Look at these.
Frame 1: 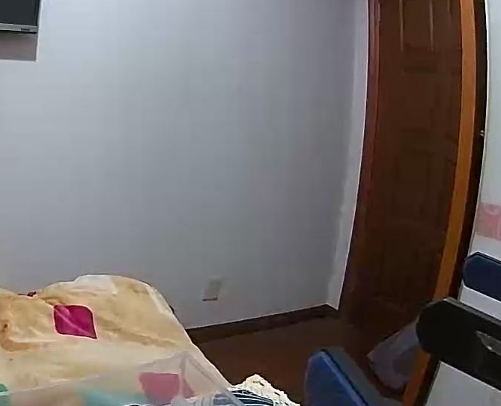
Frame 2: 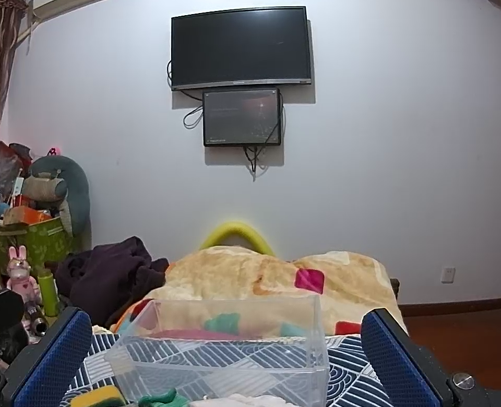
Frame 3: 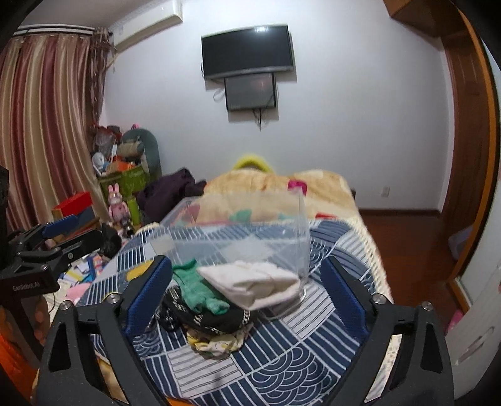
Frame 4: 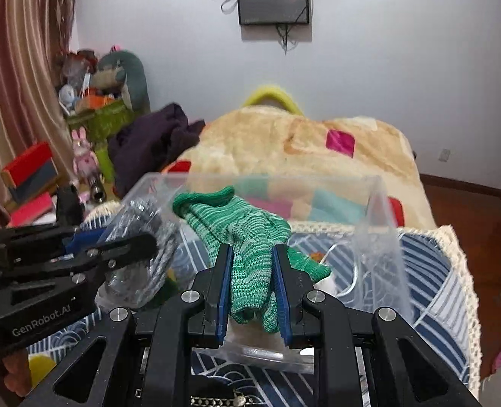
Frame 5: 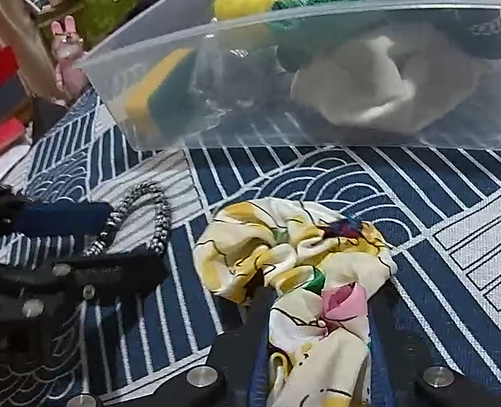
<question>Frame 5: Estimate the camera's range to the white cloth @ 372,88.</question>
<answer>0.15 m</answer>
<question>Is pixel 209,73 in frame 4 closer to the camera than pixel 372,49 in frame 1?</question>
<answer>yes</answer>
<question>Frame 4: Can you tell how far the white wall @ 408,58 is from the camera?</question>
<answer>0.92 m</answer>
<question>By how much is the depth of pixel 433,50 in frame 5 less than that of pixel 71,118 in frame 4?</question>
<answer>1.05 m</answer>
